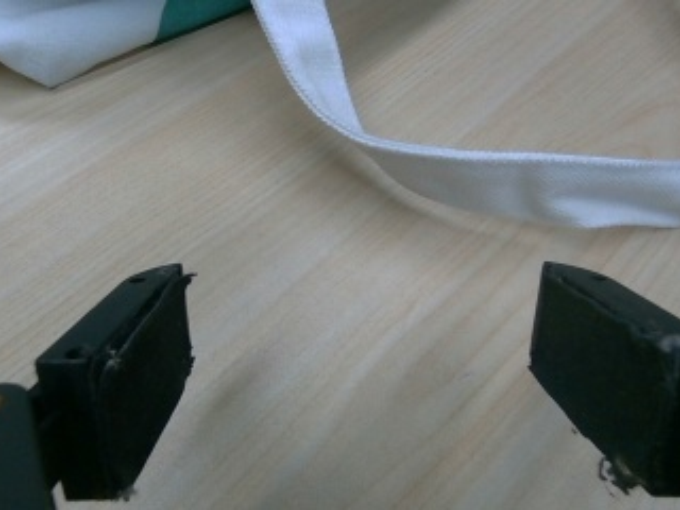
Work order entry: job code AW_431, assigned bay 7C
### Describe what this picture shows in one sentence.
A pair of worn black gripper jaws is open above a pale wood-grain surface, where a white fabric band curves past some white and green material.

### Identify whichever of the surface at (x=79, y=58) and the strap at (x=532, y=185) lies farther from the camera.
the surface at (x=79, y=58)

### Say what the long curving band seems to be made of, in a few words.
Woven fabric

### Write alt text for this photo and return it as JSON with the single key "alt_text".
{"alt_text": "Two black gripper fingers over a light wood-grain surface, with a white strap and a piece of white and green material beyond them."}

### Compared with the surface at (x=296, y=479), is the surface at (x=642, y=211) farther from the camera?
yep

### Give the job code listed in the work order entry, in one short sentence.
The job code is AW_431.

